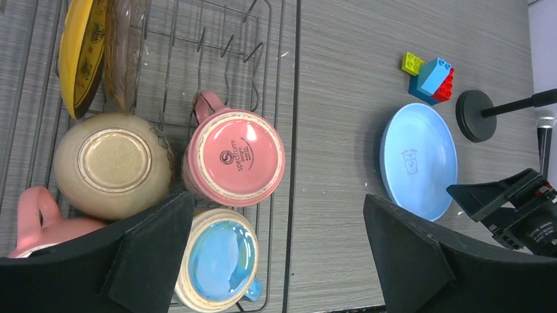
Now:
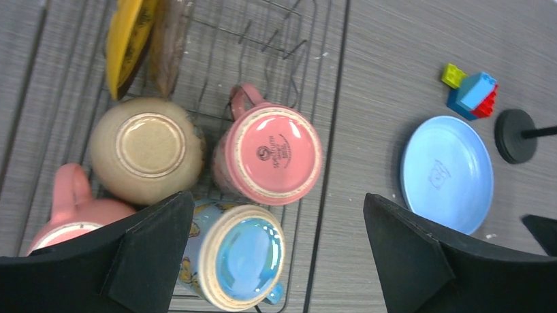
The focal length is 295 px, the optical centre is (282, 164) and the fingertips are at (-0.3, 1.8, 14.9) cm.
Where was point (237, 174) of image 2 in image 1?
[202, 180]
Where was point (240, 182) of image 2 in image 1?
[205, 188]
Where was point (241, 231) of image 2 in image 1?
[211, 234]
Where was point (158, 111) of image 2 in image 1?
[120, 126]
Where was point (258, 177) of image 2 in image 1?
[223, 181]
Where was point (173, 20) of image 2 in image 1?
[122, 34]
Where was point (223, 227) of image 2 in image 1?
[192, 233]
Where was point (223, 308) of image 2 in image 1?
[201, 311]
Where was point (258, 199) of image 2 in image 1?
[225, 202]
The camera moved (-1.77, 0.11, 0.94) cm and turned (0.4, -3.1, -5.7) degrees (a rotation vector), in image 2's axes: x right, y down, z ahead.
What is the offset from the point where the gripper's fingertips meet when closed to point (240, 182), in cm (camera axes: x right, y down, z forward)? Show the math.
Match in image 1: (205, 188)
Lens distortion: small
Without the rotation = (205, 188) rotated by (-0.4, 3.1, 5.7) degrees = (220, 183)
Parallax in x = 220 - 240 = -20 px
Pixels from centre = 220 - 282 = -62 px
Depth = (focal length × move right - pixels from centre × move ahead) / parallax = (295 × (-1.77) - (-62) × 0.94) / (-20) = (-522.15 - (-58.28)) / (-20) = -463.87 / (-20) = 23.2 cm
Right of the camera = (x - centre x) × depth / focal length = (240 - 282) × 23.2 / 295 = -3.3 cm
Down from the camera = (y - centre y) × depth / focal length = (182 - 164) × 23.2 / 295 = 1.4 cm
Offset = (right, down, depth) - fingertips = (-3.3, 1.4, 23.2) - (-0.3, 1.8, 14.9) = (-3.0, -0.4, 8.3) cm
If I closed now, would that point be between the fingertips? no
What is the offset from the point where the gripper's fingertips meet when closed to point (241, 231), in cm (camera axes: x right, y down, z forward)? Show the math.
Match in image 1: (211, 234)
Lens distortion: small
Without the rotation = (211, 234) rotated by (-0.4, 3.1, 5.7) degrees = (221, 229)
Parallax in x = 221 - 241 = -20 px
Pixels from centre = 221 - 282 = -61 px
Depth = (focal length × move right - pixels from centre × move ahead) / parallax = (295 × (-1.77) - (-61) × 0.94) / (-20) = (-522.15 - (-57.34)) / (-20) = -464.81 / (-20) = 23.2 cm
Right of the camera = (x - centre x) × depth / focal length = (241 - 282) × 23.2 / 295 = -3.2 cm
Down from the camera = (y - centre y) × depth / focal length = (231 - 164) × 23.2 / 295 = 5.3 cm
Offset = (right, down, depth) - fingertips = (-3.2, 5.3, 23.2) - (-0.3, 1.8, 14.9) = (-2.9, 3.5, 8.3) cm
If I closed now, would that point be between the fingertips? no
